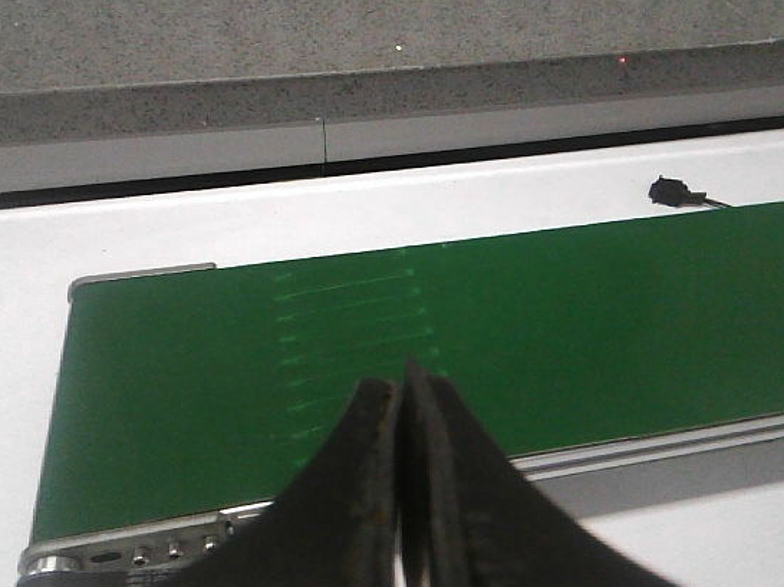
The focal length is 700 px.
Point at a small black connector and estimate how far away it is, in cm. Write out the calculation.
Pixel: (668, 193)
Opposite edges: (650, 188), (722, 202)
Apparent size = √((722 - 650)² + (202 - 188)²) = 73 px
Physical size ≈ 6.0 cm
Distance = focal length × physical size / apparent size = 700 × 6.0 / 73 = 57.5 cm
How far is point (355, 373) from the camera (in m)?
0.354
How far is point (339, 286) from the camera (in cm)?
39.7
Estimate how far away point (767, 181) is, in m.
0.596
